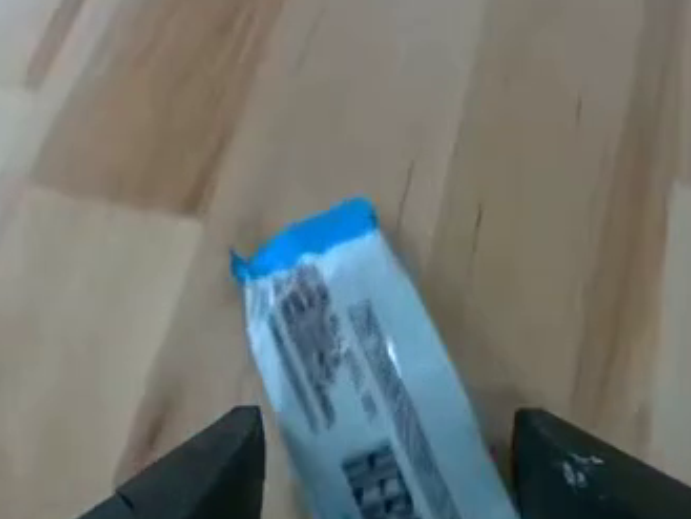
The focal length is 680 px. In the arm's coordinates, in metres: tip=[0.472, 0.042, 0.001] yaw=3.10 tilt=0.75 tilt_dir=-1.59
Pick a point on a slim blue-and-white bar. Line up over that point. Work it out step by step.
Slim blue-and-white bar: at (372, 469)
Going straight down, the gripper lands at: (396, 443)
Offset right in the image: about -0.004 m
Offset up in the image: about -0.005 m
Image right, in the arm's axes = (cos(yaw), sin(yaw)) = (cos(3.10), sin(3.10)) = (-0.999, 0.042)
Image up, in the arm's axes = (-sin(yaw), cos(yaw)) = (-0.042, -0.999)
Move = offset right * image right + offset up * image up = -0.004 * (-0.999, 0.042) + (-0.005) * (-0.042, -0.999) = (0.004, 0.005) m
Goal = tip + move = (0.472, 0.042) + (0.004, 0.005) = (0.476, 0.047) m
Distance to move = sqrt(0.004^2 + 0.005^2) = 0.006 m
Lined up to begin with (within 0.02 m)? 0.006 < 0.02, so yes
